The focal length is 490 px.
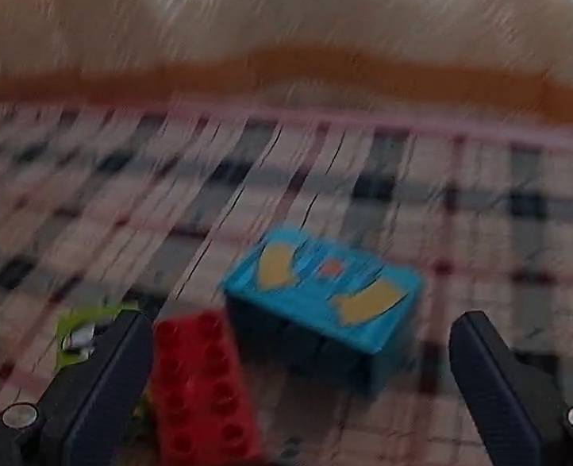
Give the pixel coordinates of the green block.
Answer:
(87, 328)

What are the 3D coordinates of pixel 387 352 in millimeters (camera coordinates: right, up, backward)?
(32, -39, -152)

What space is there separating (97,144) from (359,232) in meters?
0.198

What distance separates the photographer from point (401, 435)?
0.494ft

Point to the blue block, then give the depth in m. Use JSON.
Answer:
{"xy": [325, 308], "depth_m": 0.157}

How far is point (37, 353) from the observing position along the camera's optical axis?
7.31 inches

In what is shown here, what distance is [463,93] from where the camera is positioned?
11.36 inches

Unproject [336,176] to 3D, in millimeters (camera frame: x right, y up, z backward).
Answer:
(27, 30, -263)

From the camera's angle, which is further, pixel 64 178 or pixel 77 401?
pixel 64 178

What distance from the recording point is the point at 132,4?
0.987 ft

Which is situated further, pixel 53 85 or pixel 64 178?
pixel 53 85

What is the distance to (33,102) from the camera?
1.275ft

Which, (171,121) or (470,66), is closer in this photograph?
(470,66)

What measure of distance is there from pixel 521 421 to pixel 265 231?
0.174 metres

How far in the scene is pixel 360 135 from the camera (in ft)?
0.952

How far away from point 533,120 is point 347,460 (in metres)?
0.242

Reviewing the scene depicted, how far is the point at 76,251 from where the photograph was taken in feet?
0.775

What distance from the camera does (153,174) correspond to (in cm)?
28.4

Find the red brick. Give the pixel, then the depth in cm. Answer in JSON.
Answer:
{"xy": [206, 403], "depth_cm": 14.5}

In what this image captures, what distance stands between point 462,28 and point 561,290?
0.543ft
